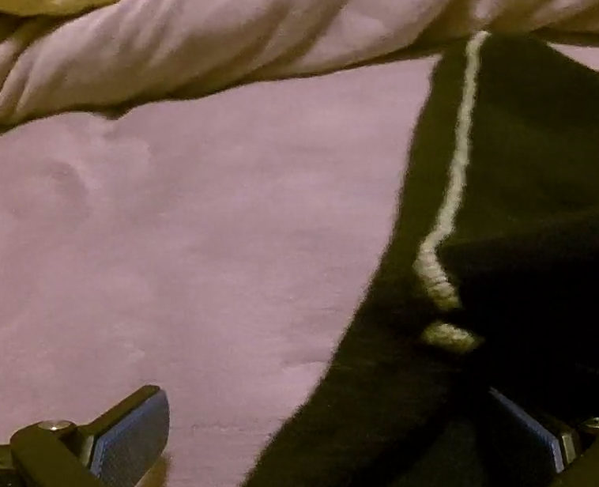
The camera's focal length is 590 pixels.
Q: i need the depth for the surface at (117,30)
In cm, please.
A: Estimated at 38.6cm.
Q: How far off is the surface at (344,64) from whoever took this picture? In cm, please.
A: It's about 41.1cm away.
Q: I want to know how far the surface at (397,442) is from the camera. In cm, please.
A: 12.9cm or so.
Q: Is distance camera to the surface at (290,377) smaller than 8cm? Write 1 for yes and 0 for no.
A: 0
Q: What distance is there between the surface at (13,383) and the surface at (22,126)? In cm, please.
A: Roughly 27.8cm.
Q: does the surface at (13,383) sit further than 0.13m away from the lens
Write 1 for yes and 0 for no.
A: 1
